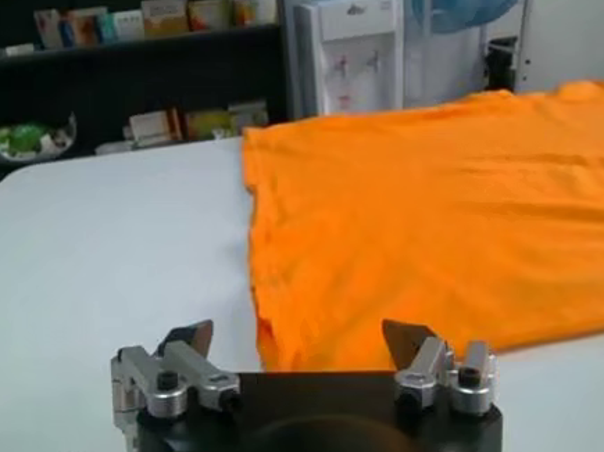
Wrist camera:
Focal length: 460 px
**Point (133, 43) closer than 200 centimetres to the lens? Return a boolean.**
True

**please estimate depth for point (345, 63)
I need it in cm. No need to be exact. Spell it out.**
One hundred forty-five centimetres

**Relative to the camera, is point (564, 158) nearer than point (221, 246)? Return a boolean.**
False

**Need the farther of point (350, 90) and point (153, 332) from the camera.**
Point (350, 90)

